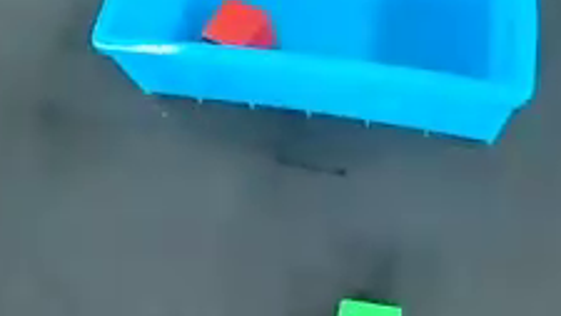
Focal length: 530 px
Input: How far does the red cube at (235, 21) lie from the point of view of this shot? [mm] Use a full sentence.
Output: Measured from the camera, the red cube at (235, 21) is 287 mm away.
